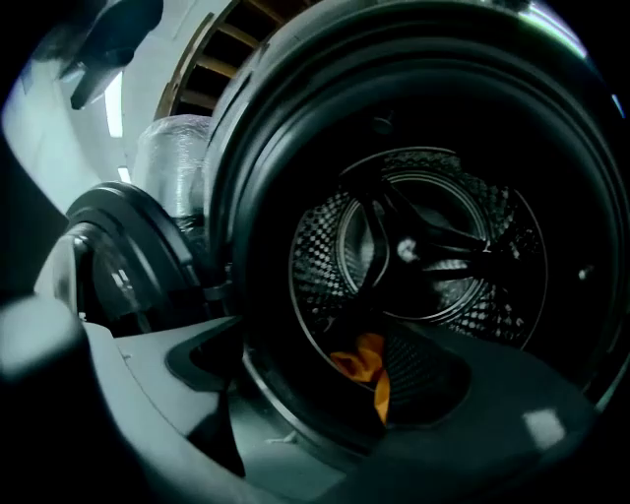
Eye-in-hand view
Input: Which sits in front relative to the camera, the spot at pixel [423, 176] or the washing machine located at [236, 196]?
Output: the washing machine located at [236, 196]
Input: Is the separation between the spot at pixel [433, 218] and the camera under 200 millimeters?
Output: no
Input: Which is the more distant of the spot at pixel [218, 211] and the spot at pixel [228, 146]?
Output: the spot at pixel [218, 211]
